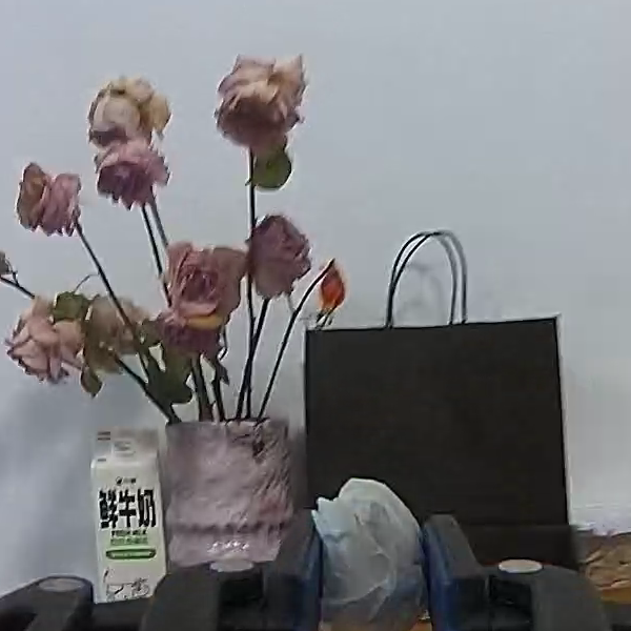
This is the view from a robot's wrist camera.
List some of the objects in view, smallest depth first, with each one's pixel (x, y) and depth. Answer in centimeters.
1. pink flower: [258, 109], 58.6 cm
2. pink flower: [129, 171], 62.2 cm
3. pink flower: [46, 349], 64.5 cm
4. pink flower: [125, 107], 66.5 cm
5. pink flower: [203, 285], 66.7 cm
6. pink flower: [177, 334], 67.1 cm
7. pink flower: [47, 204], 68.1 cm
8. pink flower: [279, 253], 69.8 cm
9. flower vase: [228, 486], 73.4 cm
10. black paper bag: [464, 421], 75.3 cm
11. milk carton: [128, 513], 75.9 cm

